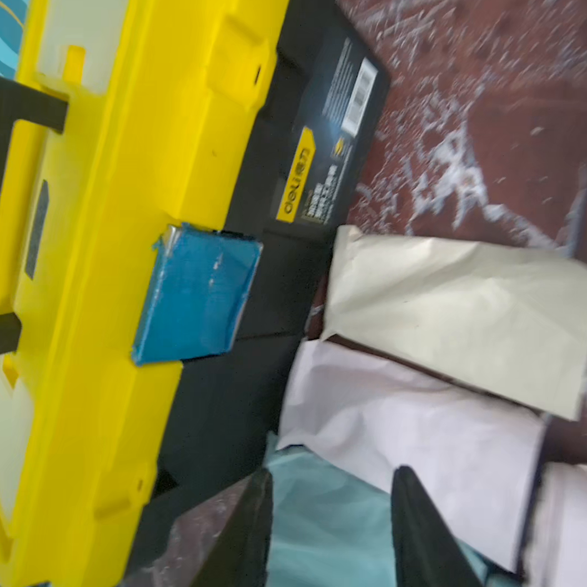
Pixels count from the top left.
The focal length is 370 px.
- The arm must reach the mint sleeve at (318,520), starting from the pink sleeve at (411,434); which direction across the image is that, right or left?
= left
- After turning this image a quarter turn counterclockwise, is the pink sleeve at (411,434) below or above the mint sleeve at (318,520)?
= above
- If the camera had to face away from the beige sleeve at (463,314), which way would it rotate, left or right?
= left
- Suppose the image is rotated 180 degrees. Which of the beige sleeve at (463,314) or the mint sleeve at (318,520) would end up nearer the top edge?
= the mint sleeve
